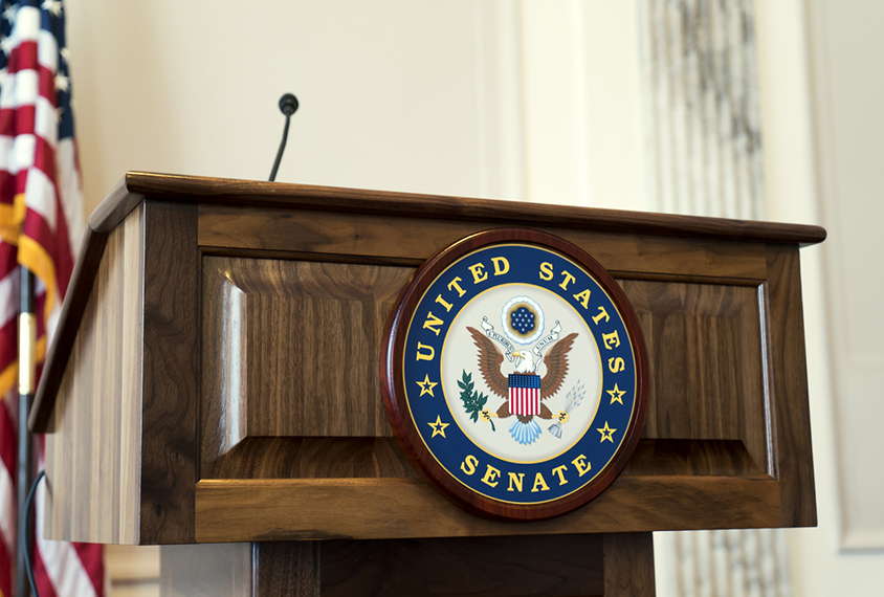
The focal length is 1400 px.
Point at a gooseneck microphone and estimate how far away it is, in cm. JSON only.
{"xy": [288, 111], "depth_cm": 203.5}
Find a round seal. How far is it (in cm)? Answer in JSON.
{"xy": [516, 374], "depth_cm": 156.1}
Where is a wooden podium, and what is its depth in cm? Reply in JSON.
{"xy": [307, 430], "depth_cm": 149.8}
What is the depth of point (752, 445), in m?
1.712
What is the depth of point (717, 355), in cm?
171.0
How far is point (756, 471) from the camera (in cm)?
171.1
